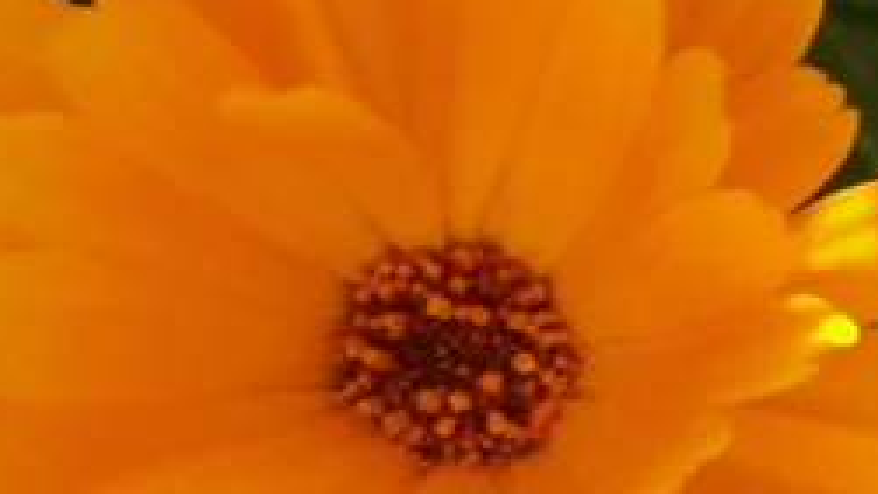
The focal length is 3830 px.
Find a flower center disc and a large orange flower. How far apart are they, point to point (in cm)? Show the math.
Flower center disc: at (456, 355), depth: about 22.6 cm
Large orange flower: at (414, 348), depth: about 22.8 cm
Offset across the image: about 0.3 cm
Depth offset = 22.8 - 22.6 = 0.2 cm
Straight-line distance = sqrt(offset across the image^2 + depth offset^2) = sqrt(0.3^2 + 0.2^2) = 0.4 cm
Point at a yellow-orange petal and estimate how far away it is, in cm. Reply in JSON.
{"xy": [491, 19], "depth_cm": 20.8}
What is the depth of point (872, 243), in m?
0.206
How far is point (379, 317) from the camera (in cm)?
23.0
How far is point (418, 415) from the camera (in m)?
0.227
